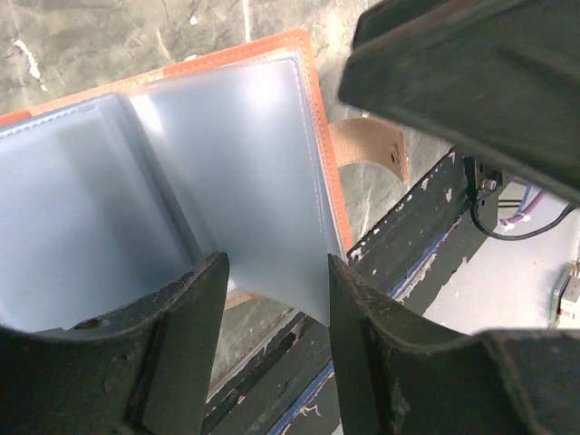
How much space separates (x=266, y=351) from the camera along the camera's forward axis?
0.646ft

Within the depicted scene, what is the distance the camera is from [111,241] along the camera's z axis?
120mm

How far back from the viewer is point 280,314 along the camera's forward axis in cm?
19.8

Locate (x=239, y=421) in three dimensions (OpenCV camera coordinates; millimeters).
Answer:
(-27, 112, 196)

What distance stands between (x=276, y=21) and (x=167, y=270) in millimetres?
115

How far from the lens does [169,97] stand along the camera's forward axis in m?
0.122

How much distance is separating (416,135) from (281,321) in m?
0.152

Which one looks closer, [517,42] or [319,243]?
[517,42]

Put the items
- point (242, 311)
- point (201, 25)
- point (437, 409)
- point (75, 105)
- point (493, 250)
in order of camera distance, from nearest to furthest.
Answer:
point (437, 409)
point (75, 105)
point (201, 25)
point (242, 311)
point (493, 250)

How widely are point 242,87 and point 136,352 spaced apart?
94 mm

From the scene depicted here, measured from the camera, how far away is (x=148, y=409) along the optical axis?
70mm

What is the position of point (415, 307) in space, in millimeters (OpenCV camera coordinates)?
(102, 71, 285)

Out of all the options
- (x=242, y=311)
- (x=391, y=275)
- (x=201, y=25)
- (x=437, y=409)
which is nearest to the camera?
(x=437, y=409)

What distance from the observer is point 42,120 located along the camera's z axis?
0.335 ft

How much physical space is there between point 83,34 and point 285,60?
65mm

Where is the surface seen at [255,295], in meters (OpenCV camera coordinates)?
(-0.017, 0.038, 0.177)

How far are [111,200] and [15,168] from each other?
2.7cm

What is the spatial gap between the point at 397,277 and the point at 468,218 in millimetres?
105

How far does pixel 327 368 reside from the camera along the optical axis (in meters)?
0.233

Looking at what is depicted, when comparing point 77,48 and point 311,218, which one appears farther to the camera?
point 311,218

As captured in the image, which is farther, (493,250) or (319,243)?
(493,250)

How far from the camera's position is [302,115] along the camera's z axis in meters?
0.133

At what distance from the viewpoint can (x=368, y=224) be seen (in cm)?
23.0
